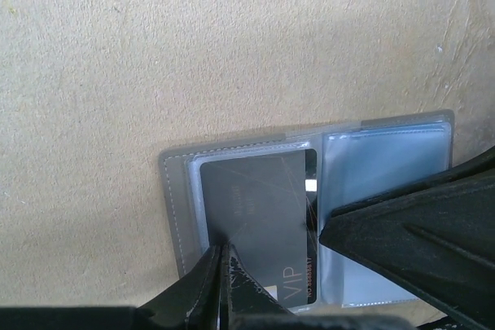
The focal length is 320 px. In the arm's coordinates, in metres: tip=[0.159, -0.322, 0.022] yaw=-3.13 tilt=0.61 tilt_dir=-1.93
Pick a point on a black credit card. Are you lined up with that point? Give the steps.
Black credit card: at (260, 199)
Where the gripper would land if lowered straight down: (216, 242)
Offset right in the image ≈ 0.020 m
Offset up in the image ≈ 0.023 m
Image right, in the arm's axes = (cos(yaw), sin(yaw)) = (cos(-3.13), sin(-3.13)) = (-1.000, -0.012)
Image up, in the arm's axes = (-sin(yaw), cos(yaw)) = (0.012, -1.000)
Move = offset right × image right + offset up × image up = 0.020 × (-1.000, -0.012) + 0.023 × (0.012, -1.000) = (-0.020, -0.023) m
New position = tip + move = (0.159, -0.322) + (-0.020, -0.023) = (0.139, -0.345) m
Length of the move = √((-0.020)² + (-0.023)²) = 0.030 m
Lined up (within 0.02 m)? 0.030 ≥ 0.02, so no
